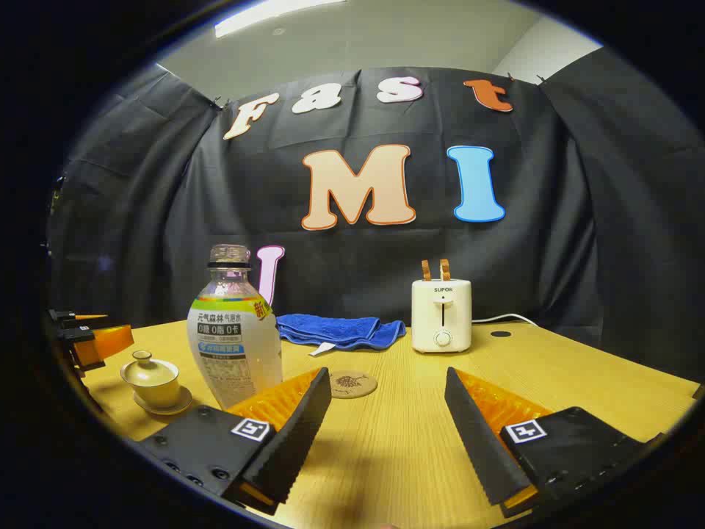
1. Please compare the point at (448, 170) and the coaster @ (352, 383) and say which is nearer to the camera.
coaster @ (352, 383)
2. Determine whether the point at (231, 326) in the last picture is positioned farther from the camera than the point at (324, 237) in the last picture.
No
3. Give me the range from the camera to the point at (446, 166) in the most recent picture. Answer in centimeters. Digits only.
67.1
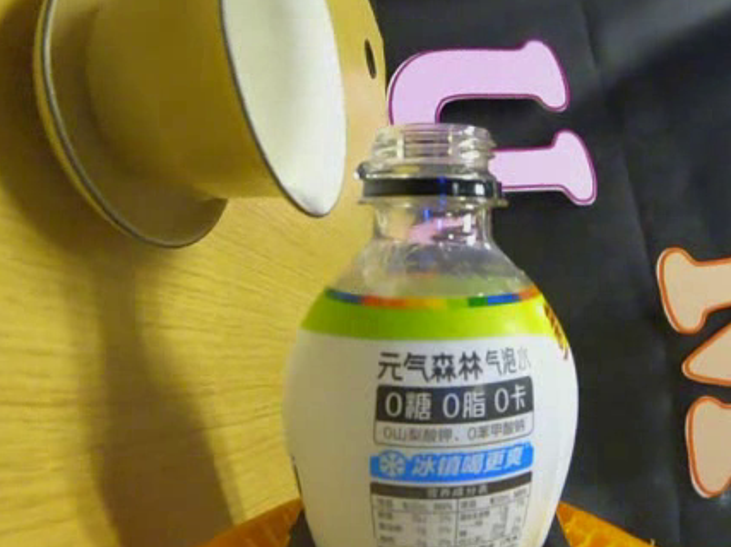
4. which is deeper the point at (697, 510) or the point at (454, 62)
point at (454, 62)
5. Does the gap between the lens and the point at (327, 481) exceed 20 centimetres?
No
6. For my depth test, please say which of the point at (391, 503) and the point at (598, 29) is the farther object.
point at (598, 29)
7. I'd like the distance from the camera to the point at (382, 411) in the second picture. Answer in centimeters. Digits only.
8.8
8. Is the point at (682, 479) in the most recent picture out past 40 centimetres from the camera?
Yes
